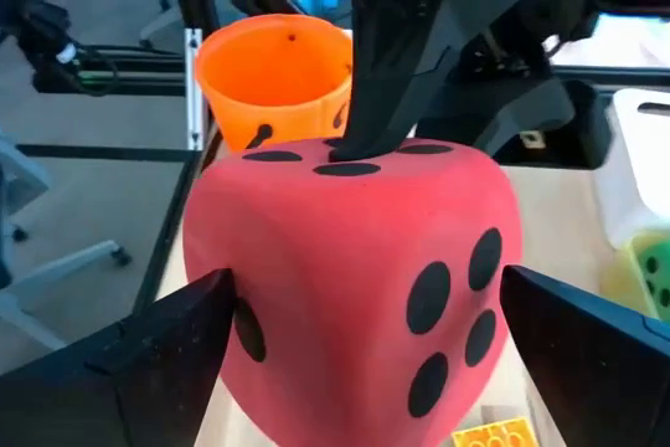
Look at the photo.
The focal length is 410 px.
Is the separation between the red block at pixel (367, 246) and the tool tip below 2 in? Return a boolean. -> true
